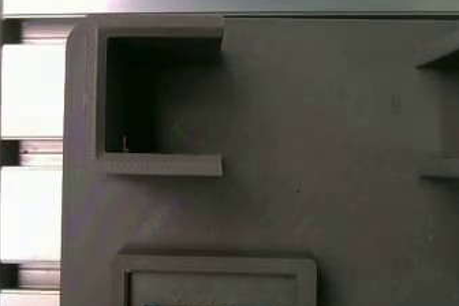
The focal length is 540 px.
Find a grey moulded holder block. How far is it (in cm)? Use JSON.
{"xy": [131, 48], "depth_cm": 14.5}
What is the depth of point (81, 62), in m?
0.171
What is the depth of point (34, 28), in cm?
18.1
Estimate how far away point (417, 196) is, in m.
0.163
